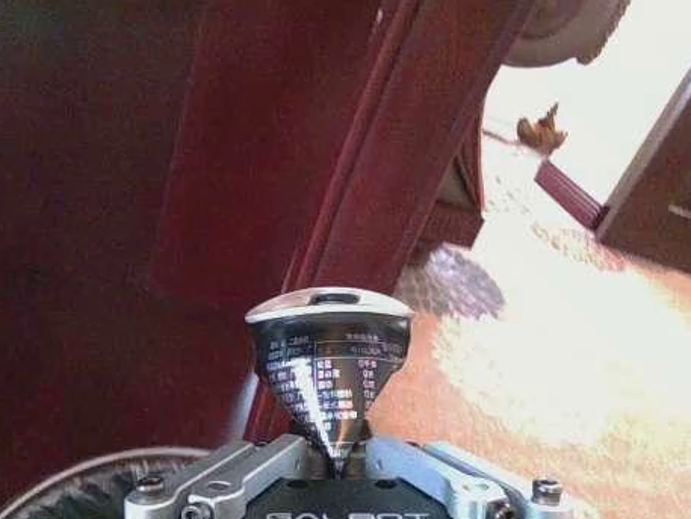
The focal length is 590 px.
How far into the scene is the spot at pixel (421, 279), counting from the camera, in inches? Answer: 48.2 inches
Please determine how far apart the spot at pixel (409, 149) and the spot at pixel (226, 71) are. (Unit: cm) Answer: 39.0 centimetres
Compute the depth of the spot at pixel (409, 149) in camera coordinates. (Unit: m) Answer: 0.350 metres
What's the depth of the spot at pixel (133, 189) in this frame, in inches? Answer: 28.1 inches
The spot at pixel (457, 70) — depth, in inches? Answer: 12.9 inches
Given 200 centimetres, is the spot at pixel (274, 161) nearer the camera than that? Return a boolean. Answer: true
